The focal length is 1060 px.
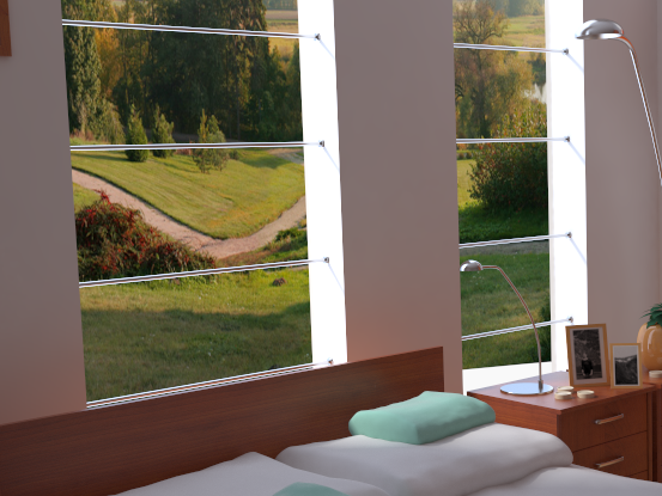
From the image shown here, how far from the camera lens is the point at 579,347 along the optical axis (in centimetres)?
326

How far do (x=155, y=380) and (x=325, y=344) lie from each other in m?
2.03

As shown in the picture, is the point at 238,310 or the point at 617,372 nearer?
the point at 617,372

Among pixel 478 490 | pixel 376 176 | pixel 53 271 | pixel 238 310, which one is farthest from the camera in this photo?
pixel 238 310

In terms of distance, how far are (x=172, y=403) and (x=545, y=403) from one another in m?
1.08

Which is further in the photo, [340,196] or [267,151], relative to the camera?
[267,151]

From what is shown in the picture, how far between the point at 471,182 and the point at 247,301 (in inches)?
57.0

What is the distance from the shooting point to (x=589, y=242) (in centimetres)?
411

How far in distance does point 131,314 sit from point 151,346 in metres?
0.19

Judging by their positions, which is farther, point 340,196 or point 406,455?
point 340,196

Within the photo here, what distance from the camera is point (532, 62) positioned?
236 inches

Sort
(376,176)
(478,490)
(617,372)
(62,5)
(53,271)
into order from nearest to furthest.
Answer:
(478,490) → (53,271) → (617,372) → (376,176) → (62,5)

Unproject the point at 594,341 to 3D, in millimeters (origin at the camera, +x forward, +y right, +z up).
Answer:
(3270, 817, -290)

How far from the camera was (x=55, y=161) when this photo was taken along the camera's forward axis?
2793 mm

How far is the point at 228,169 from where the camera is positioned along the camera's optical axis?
17.8ft

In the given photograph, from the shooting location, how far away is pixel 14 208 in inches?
108

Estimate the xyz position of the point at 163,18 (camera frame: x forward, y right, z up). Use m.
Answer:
(5.25, -0.82, 1.12)

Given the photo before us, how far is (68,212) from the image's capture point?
2819 mm

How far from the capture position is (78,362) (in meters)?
2.85

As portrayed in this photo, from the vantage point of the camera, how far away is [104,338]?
5.15 m

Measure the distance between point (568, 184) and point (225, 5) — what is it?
2151mm

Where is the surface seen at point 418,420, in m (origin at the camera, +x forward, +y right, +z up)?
(2.81, 0.23, -0.46)

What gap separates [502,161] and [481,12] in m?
0.83
